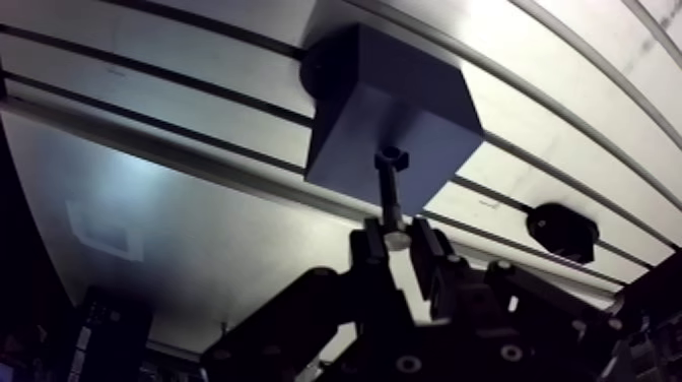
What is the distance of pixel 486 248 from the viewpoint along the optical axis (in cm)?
38.2

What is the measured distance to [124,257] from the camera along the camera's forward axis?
43.3cm

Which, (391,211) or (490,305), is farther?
(391,211)

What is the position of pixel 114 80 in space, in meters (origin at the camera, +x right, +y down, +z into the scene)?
(-0.163, -0.088, 0.258)

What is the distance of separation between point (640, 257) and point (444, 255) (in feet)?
1.455

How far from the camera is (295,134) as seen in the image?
0.290 metres

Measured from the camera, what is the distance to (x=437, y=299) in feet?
0.429

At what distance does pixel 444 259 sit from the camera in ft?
0.450

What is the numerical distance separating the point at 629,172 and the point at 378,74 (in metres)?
0.276

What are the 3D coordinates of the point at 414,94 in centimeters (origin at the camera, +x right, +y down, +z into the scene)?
(4.4, -5.0, 18.5)

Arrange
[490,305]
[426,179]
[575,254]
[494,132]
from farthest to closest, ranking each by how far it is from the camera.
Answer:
[575,254] → [494,132] → [426,179] → [490,305]

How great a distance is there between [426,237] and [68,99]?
0.994 feet

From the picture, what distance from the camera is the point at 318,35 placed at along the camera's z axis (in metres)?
0.226

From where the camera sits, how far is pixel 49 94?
268 mm

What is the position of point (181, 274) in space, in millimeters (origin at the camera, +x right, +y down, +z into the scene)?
(-179, 98, 450)

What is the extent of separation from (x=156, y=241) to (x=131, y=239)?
0.117ft

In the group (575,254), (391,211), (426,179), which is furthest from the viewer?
(575,254)

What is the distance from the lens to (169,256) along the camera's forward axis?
1.372ft

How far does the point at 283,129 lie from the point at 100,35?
0.156 metres

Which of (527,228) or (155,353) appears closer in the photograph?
(527,228)

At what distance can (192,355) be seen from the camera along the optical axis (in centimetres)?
70.6

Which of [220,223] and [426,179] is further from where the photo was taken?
[220,223]

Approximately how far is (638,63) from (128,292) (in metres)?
0.650
